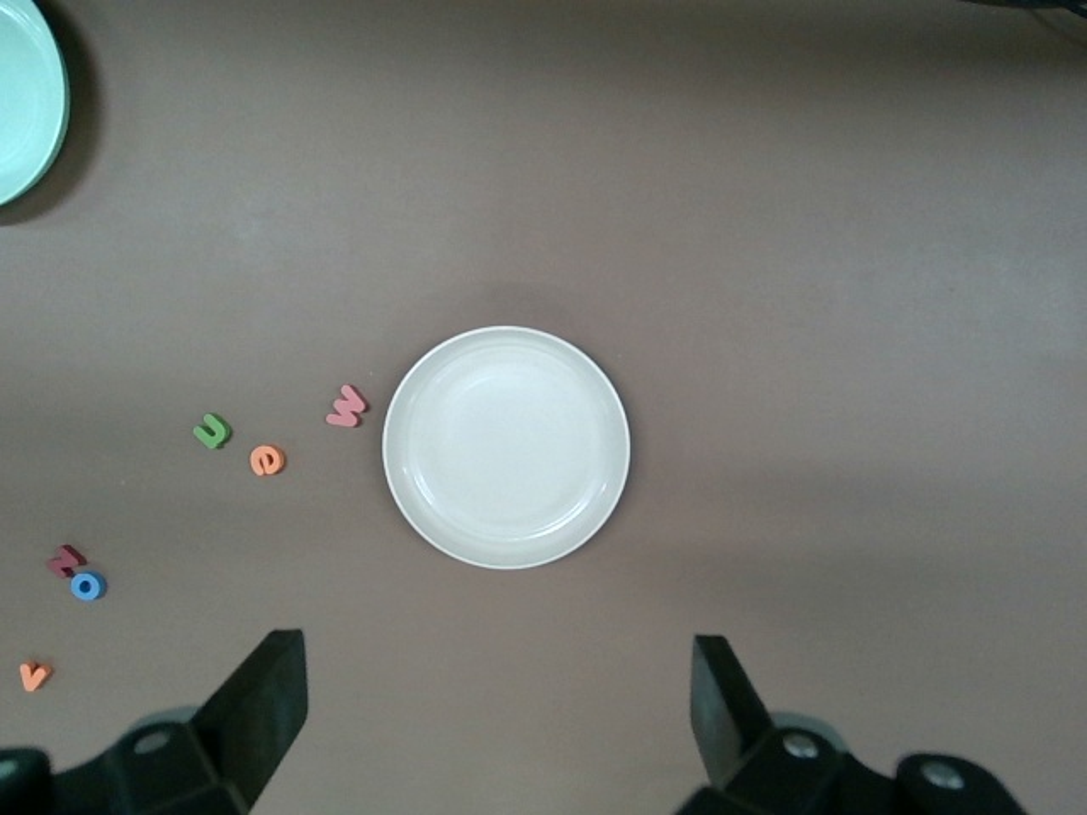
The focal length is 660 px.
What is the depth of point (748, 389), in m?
0.55
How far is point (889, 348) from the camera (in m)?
0.54
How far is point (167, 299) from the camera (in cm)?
55.0
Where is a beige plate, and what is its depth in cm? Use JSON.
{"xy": [506, 445], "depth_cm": 54.8}
